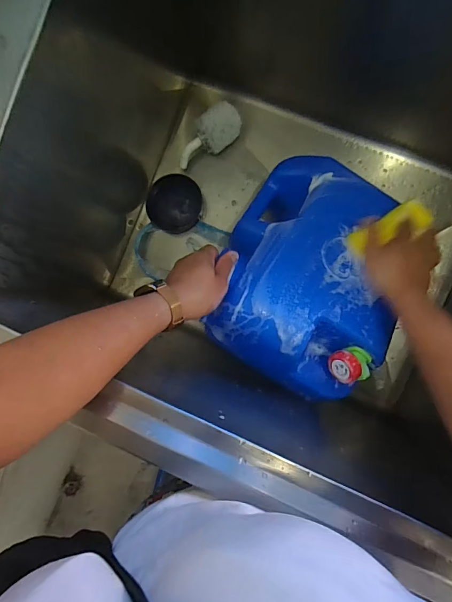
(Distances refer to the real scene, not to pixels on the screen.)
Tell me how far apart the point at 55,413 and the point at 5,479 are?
2.128ft

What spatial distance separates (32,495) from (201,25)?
1155 millimetres

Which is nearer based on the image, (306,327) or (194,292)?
(194,292)

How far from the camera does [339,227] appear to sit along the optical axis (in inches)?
19.41

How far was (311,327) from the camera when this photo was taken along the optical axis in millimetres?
434

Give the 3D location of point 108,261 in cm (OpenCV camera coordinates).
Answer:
(-23.6, -8.0, 73.4)

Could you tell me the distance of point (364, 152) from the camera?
67.3 centimetres

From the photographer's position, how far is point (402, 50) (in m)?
0.77

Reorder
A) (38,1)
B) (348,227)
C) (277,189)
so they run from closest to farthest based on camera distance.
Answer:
(38,1)
(348,227)
(277,189)

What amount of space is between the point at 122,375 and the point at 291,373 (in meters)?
0.38

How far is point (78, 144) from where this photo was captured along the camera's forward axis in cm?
61.1

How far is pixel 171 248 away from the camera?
0.72 m

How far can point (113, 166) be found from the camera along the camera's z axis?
0.69 metres

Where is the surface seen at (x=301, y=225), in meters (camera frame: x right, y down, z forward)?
(0.099, -0.099, 0.480)

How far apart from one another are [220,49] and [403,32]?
37.6cm

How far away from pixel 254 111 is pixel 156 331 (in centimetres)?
51.5

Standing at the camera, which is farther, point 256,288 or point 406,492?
point 406,492

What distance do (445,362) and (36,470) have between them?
3.189 ft

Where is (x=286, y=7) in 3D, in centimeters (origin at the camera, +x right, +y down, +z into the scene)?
(11.5, -55.7, 69.3)

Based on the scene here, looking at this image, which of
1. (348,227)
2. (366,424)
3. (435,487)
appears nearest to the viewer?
(348,227)

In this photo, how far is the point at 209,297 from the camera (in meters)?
0.40

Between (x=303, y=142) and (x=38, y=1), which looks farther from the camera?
(x=303, y=142)

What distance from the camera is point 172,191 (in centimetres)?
70.3
